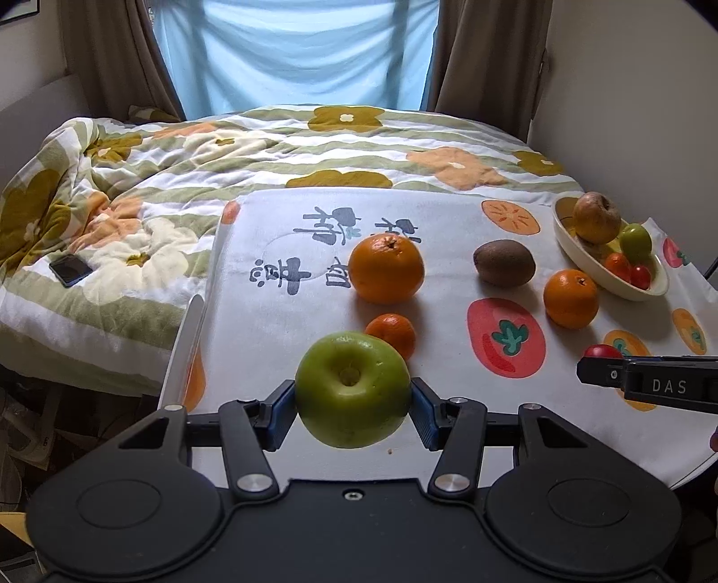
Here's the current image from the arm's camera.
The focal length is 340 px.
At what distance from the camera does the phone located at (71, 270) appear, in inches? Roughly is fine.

21in

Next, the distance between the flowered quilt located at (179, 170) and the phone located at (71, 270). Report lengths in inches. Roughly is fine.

17in

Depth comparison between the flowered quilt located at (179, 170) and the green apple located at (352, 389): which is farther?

the flowered quilt

